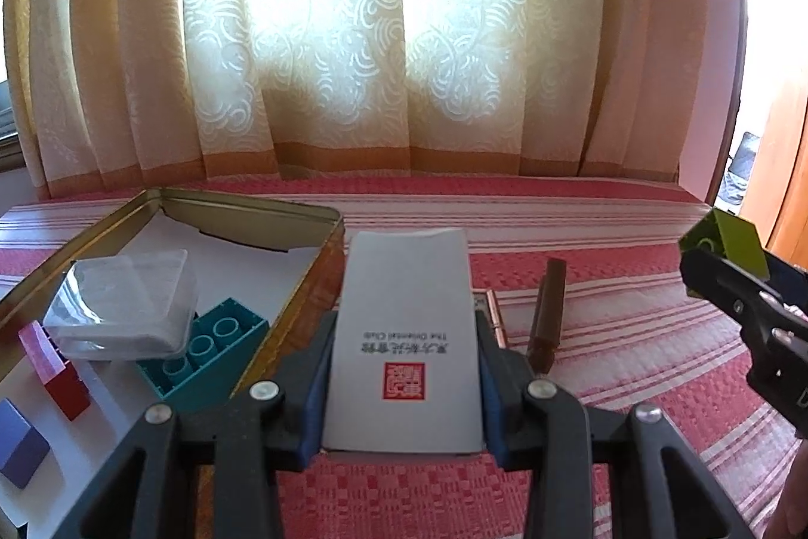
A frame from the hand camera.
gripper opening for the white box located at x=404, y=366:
0.040 m
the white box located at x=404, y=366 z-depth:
0.092 m
